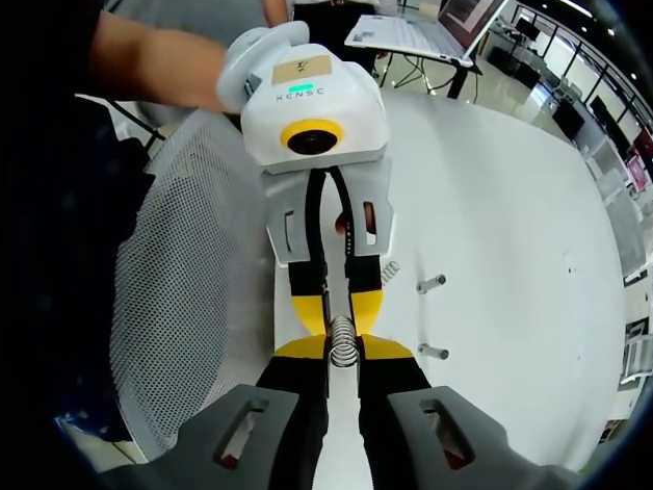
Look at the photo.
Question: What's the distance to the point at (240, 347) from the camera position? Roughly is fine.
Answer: 24 centimeters.

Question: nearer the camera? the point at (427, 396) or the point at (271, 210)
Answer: The point at (427, 396).

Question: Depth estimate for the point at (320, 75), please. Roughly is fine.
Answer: 6 centimeters.

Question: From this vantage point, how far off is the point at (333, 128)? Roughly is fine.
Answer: 7 centimeters.

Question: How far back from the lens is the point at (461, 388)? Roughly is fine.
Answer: 21 centimeters.

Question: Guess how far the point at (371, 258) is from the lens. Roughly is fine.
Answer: 13 centimeters.

